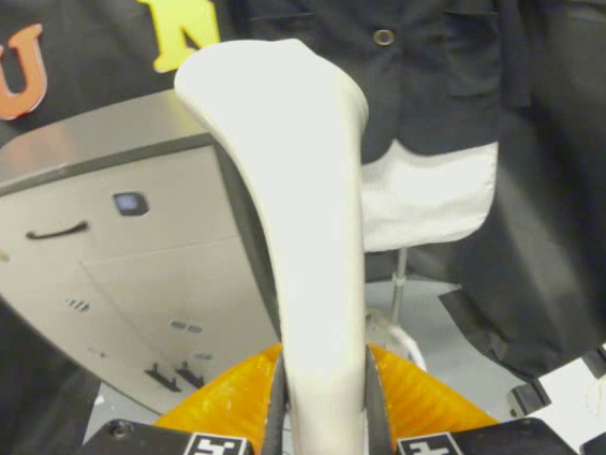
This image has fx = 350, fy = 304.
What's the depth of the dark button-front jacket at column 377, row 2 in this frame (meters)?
0.345 m
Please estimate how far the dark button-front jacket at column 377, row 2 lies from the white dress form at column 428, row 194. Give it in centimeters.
32.9 cm
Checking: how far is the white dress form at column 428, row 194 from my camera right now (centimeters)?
49.6 cm
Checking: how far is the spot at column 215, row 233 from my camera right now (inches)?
17.3 in
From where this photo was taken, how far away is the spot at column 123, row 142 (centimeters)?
37.5 cm
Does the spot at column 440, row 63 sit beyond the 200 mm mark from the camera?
yes
